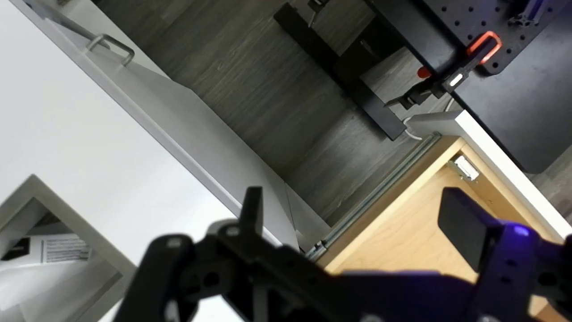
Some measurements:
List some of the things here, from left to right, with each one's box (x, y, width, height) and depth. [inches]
- white cabinet: [32, 0, 297, 249], 20.0 in
- open wooden drawer: [317, 136, 244, 145], 21.9 in
- black table: [366, 0, 206, 173], 17.4 in
- black orange clamp: [386, 31, 116, 79], 16.0 in

